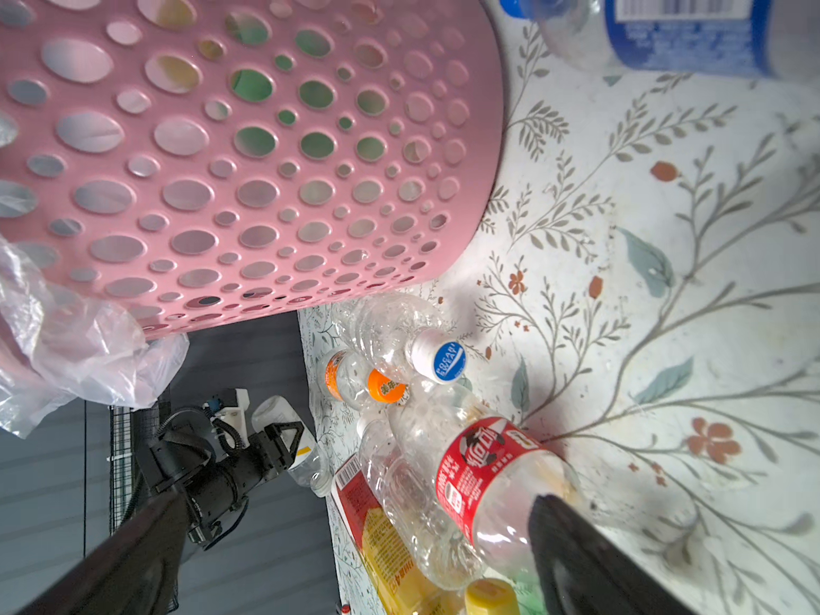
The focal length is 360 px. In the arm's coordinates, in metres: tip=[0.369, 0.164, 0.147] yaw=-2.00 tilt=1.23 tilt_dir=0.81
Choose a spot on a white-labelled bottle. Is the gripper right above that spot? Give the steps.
White-labelled bottle: at (448, 561)
Going straight down, the gripper lands at: (673, 424)
Offset right in the picture ≈ -0.086 m
Offset up in the picture ≈ -0.119 m
Picture right, in the arm's axes = (cos(yaw), sin(yaw)) = (cos(-2.00), sin(-2.00)) = (-0.416, -0.909)
Picture up, in the arm's axes = (-sin(yaw), cos(yaw)) = (0.909, -0.416)
Move = offset right × picture right + offset up × picture up = -0.086 × (-0.416, -0.909) + (-0.119) × (0.909, -0.416) = (-0.072, 0.128) m
New position = tip + move = (0.369, 0.164) + (-0.072, 0.128) = (0.297, 0.292) m
Distance to move = √((-0.072)² + 0.128²) = 0.147 m
Lined up (within 0.02 m)? 0.147 ≥ 0.02, so no
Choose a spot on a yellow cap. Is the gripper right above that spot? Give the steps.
Yellow cap: at (491, 601)
Going straight down, the gripper lands at: (673, 424)
Offset right in the picture ≈ -0.060 m
Offset up in the picture ≈ -0.124 m
Picture right, in the arm's axes = (cos(yaw), sin(yaw)) = (cos(-2.00), sin(-2.00)) = (-0.416, -0.909)
Picture up, in the arm's axes = (-sin(yaw), cos(yaw)) = (0.909, -0.416)
Move = offset right × picture right + offset up × picture up = -0.060 × (-0.416, -0.909) + (-0.124) × (0.909, -0.416) = (-0.088, 0.106) m
New position = tip + move = (0.369, 0.164) + (-0.088, 0.106) = (0.281, 0.270) m
Distance to move = √((-0.088)² + 0.106²) = 0.138 m
Lined up (within 0.02 m)? 0.138 ≥ 0.02, so no
